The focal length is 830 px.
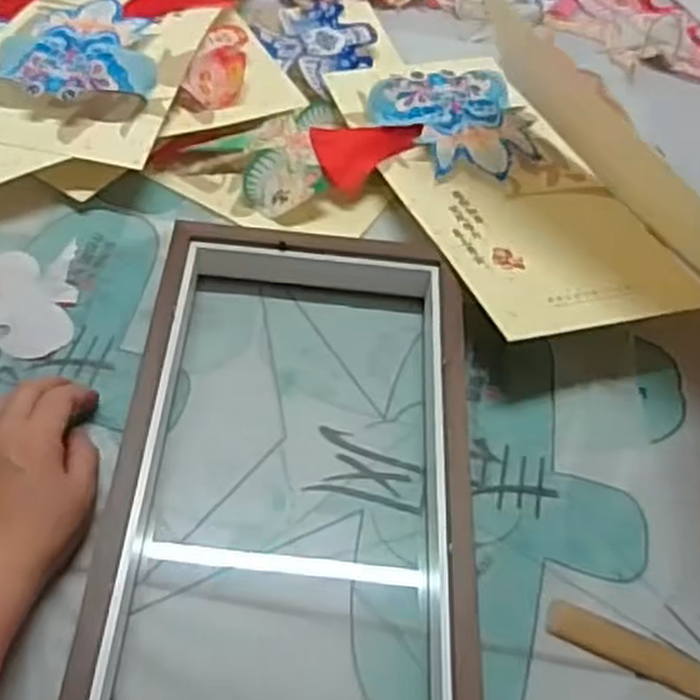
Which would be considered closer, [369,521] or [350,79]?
[369,521]

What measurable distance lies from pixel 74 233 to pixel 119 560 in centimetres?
27.3

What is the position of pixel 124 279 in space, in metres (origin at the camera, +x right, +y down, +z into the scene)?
(-0.166, -0.053, 0.595)

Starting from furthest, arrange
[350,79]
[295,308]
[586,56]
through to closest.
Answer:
[586,56], [350,79], [295,308]

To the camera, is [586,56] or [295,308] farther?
[586,56]

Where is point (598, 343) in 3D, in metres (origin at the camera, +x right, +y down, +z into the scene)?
(0.173, -0.009, 0.608)

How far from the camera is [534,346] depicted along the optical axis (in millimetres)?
601

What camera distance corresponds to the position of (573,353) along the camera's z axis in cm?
60.1

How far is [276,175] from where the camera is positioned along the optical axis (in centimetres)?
64.7

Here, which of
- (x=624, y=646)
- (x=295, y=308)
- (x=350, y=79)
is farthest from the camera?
(x=350, y=79)

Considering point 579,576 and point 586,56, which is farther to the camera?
point 586,56

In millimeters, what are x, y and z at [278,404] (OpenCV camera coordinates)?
(-49, 33, 550)

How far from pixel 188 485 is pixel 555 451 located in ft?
0.761

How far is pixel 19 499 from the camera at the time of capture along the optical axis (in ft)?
1.451

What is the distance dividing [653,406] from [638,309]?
0.066m

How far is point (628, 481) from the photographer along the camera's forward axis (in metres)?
0.546

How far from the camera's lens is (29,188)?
61.2 centimetres

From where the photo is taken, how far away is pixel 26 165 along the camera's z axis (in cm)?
60.4

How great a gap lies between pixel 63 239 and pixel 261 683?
0.340 m

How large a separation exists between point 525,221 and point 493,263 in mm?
66

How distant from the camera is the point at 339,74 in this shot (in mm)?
716

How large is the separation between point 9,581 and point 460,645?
227 millimetres

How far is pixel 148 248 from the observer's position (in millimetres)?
613
